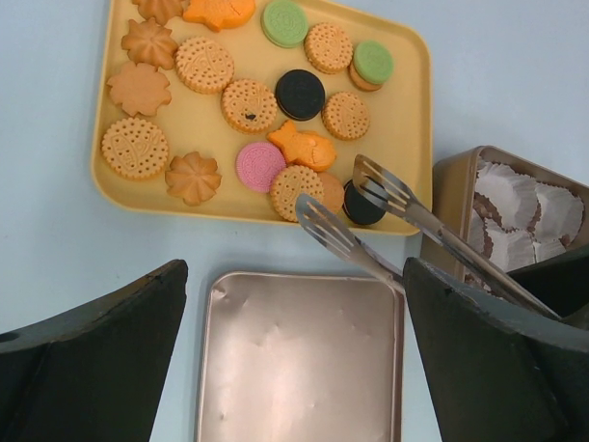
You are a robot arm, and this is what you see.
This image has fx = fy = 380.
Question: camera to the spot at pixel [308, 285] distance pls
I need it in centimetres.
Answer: 33.2 centimetres

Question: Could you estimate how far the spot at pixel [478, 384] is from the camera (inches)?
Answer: 3.5 inches

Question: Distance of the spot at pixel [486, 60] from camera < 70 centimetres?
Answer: Yes

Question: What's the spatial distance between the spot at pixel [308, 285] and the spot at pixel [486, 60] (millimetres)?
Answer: 347 millimetres

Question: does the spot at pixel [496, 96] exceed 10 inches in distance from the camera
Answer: Yes

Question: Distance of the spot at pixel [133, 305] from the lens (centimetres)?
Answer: 10.1 centimetres

